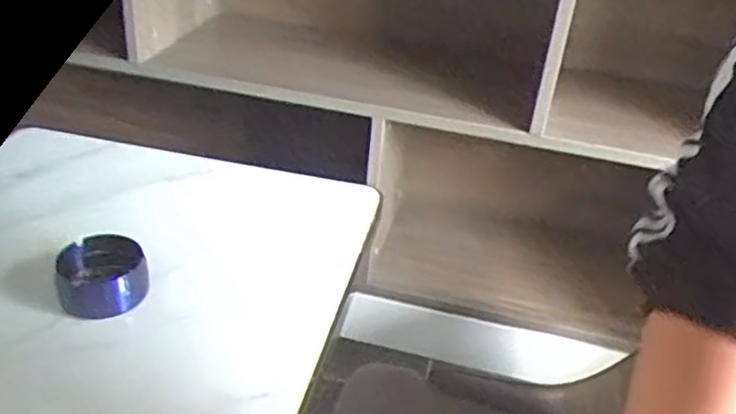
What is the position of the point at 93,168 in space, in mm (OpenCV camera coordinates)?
(-408, -57, 1035)

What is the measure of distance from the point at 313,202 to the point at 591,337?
0.499 m

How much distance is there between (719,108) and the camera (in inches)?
13.87

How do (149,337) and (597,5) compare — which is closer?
(149,337)

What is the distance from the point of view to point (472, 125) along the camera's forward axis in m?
0.969

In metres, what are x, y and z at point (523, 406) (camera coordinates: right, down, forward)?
(0.235, 0.302, 1.054)

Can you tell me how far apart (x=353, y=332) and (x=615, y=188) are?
0.651 meters

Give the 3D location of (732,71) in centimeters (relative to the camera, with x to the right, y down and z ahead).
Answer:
(17.7, -6.6, 33.8)

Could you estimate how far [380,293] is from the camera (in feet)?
3.827

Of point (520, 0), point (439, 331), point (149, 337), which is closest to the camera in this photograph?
point (149, 337)

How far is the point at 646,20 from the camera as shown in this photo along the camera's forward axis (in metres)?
1.021

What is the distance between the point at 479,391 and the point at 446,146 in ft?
1.662

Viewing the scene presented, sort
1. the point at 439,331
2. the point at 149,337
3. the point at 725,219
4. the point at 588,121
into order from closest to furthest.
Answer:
the point at 725,219, the point at 149,337, the point at 588,121, the point at 439,331

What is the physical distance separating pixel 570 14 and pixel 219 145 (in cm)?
71.0

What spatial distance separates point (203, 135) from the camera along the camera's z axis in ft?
4.285

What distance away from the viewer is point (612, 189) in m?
1.447

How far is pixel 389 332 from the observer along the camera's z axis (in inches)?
46.92

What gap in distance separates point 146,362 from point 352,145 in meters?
0.720

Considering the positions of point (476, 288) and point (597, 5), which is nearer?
point (597, 5)

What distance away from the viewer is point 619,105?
3.549 ft

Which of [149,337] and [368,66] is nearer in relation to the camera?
[149,337]

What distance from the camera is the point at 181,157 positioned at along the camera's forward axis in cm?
104.4

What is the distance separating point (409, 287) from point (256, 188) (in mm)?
310
